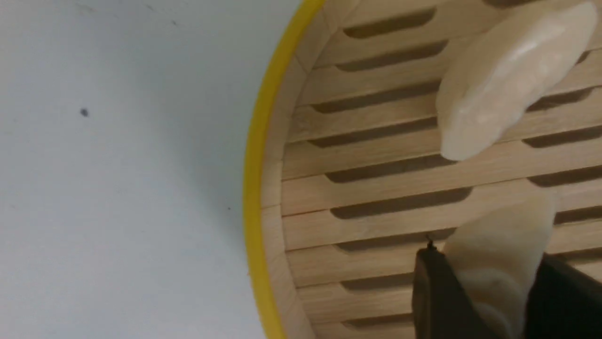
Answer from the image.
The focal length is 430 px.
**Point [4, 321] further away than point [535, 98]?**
yep

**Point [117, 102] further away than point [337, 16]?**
yep

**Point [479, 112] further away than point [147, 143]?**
nope

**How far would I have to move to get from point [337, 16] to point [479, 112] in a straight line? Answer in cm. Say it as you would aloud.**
seven centimetres

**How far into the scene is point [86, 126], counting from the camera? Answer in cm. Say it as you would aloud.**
twenty-three centimetres

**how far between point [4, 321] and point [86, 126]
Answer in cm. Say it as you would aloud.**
eleven centimetres

